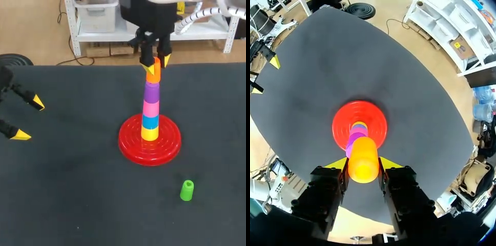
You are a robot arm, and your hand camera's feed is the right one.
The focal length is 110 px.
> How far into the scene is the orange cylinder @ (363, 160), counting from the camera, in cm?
8.6 cm.
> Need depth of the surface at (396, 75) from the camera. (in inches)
13.2 in.
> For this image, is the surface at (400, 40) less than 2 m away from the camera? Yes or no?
Yes.
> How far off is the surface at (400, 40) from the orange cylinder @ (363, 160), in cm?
144.4 cm.
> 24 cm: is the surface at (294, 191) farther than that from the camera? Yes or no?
Yes.
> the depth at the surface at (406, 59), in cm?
33.1 cm.
